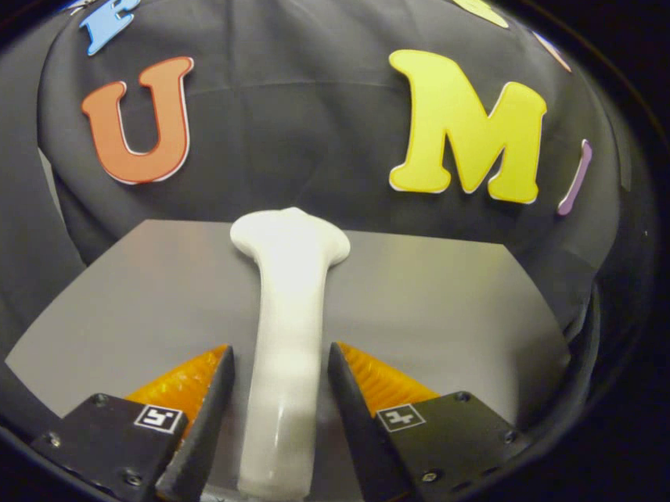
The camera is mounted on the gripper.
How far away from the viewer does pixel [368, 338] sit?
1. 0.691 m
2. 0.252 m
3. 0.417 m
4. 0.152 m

4.

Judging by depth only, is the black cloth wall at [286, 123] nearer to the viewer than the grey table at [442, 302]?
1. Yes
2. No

2.

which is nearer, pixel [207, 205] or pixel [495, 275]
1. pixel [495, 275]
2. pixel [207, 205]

1.

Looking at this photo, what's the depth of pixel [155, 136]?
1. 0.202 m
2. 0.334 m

2.

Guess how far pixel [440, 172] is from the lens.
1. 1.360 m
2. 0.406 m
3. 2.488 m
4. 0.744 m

2.

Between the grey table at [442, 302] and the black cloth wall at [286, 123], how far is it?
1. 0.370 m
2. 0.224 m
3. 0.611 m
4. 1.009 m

1.

